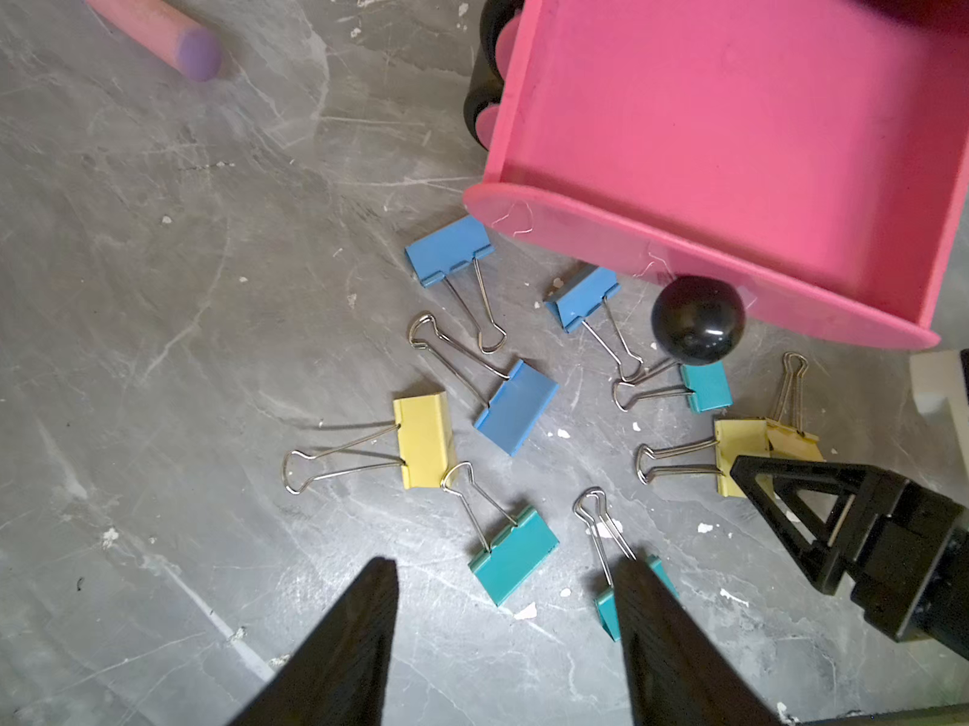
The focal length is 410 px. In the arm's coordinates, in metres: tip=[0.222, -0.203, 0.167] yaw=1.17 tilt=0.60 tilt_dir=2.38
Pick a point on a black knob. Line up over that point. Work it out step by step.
Black knob: at (697, 316)
Spot straight below the gripper: (442, 468)
Gap right in the picture ≈ 0.071 m
Gap up in the picture ≈ 0.065 m
Picture right, in the arm's axes = (cos(yaw), sin(yaw)) = (cos(1.17), sin(1.17)) = (0.390, 0.921)
Picture up, in the arm's axes = (-sin(yaw), cos(yaw)) = (-0.921, 0.390)
Move = gap right · picture right + gap up · picture up = 0.071 · (0.390, 0.921) + 0.065 · (-0.921, 0.390) = (-0.032, 0.091) m
New position = tip + move = (0.222, -0.203) + (-0.032, 0.091) = (0.190, -0.112) m
Length of the move = √((-0.032)² + 0.091²) = 0.096 m
Lined up before the move (within 0.02 m)? 0.096 ≥ 0.02, so no
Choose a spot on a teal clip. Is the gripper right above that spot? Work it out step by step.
Teal clip: at (507, 561)
Spot straight below the gripper: (442, 468)
Gap right in the picture ≈ 0.039 m
Gap up in the picture ≈ -0.054 m
Picture right, in the arm's axes = (cos(yaw), sin(yaw)) = (cos(1.17), sin(1.17)) = (0.390, 0.921)
Picture up, in the arm's axes = (-sin(yaw), cos(yaw)) = (-0.921, 0.390)
Move = gap right · picture right + gap up · picture up = 0.039 · (0.390, 0.921) + (-0.054) · (-0.921, 0.390) = (0.065, 0.015) m
New position = tip + move = (0.222, -0.203) + (0.065, 0.015) = (0.287, -0.188) m
Length of the move = √(0.065² + 0.015²) = 0.067 m
Lined up (within 0.02 m)? 0.067 ≥ 0.02, so no
